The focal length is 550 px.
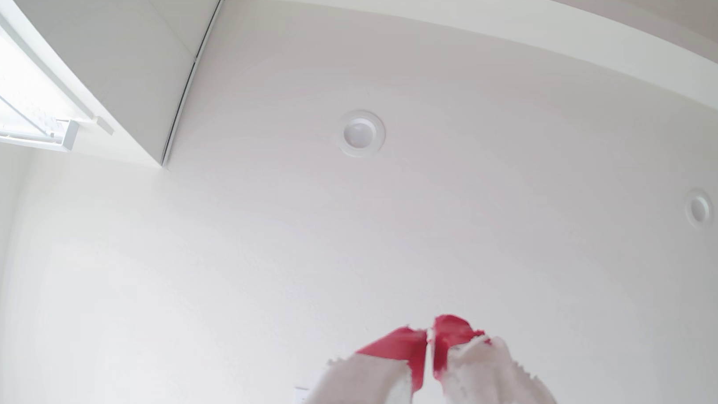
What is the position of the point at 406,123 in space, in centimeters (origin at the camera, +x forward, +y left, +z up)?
(68.9, -6.0, 10.0)

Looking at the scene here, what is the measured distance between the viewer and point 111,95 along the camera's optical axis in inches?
19.62

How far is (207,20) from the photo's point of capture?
708 mm

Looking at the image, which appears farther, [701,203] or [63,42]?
[701,203]

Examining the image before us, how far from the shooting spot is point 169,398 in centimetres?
62.2

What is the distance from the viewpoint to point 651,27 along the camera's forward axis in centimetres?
63.3

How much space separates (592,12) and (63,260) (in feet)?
2.668

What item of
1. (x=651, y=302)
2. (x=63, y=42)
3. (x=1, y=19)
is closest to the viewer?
(x=1, y=19)

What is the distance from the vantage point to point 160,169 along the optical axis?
2.259ft

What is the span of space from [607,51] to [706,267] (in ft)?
1.134

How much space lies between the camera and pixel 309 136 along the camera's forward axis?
27.15 inches

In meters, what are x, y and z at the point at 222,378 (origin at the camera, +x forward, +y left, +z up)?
(0.626, 0.170, -0.216)

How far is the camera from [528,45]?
28.07 inches

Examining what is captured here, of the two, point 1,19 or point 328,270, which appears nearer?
point 1,19

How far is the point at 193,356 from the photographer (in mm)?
633

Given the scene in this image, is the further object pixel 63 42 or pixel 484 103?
pixel 484 103

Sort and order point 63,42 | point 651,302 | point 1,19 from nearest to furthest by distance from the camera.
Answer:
point 1,19 → point 63,42 → point 651,302

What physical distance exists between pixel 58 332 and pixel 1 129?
1.008ft

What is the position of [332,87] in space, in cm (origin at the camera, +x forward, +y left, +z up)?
(70.4, 3.6, 15.1)

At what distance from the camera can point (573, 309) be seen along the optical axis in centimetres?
62.8

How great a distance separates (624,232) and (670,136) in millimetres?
176

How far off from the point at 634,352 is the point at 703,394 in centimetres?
15.6

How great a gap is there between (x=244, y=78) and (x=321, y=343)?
36.4 cm
